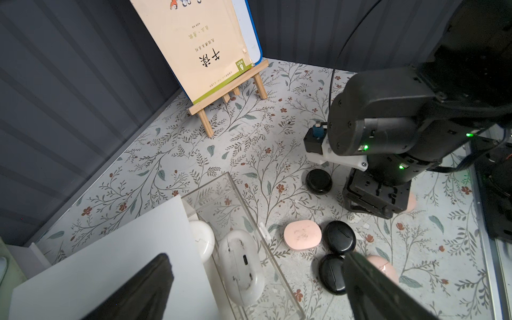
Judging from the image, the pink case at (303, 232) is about 5.8 centimetres long.
